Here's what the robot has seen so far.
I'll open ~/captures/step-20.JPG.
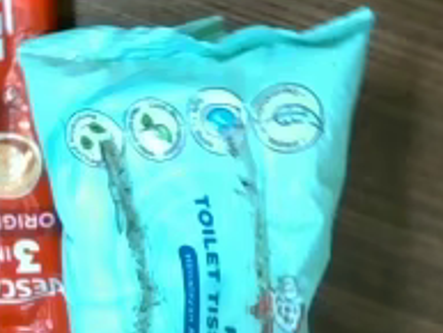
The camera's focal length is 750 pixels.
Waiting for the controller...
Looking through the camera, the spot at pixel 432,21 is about 180 millimeters away.
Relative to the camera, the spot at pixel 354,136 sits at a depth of 186 millimeters.
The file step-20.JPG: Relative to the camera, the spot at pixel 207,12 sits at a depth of 188 millimeters.
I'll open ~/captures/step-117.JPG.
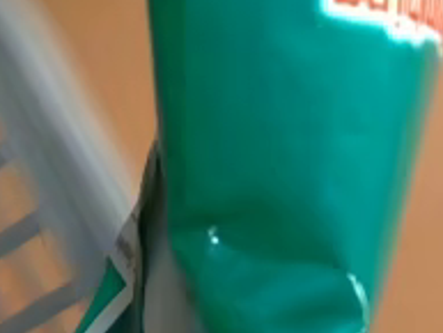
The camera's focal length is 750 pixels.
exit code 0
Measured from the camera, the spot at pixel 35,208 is 333 millimeters away.
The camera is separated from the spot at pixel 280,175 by 67 millimeters.
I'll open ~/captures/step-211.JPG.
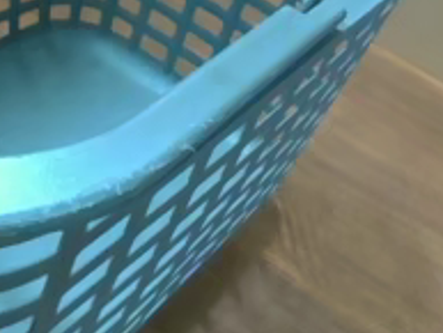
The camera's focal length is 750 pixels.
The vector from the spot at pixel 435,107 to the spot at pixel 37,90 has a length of 406 millimeters.
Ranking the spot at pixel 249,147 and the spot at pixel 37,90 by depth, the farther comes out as the spot at pixel 37,90.
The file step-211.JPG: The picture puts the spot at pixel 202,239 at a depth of 385 millimeters.
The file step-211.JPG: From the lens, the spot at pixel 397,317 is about 536 millimeters away.
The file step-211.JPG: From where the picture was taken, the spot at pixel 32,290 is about 209 millimeters away.
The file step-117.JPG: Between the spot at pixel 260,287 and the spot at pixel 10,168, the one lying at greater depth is the spot at pixel 10,168.
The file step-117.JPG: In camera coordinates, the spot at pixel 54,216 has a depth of 331 millimeters.
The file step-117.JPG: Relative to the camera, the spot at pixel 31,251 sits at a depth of 335 millimeters.
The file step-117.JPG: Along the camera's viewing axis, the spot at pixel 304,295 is 67 millimeters out.
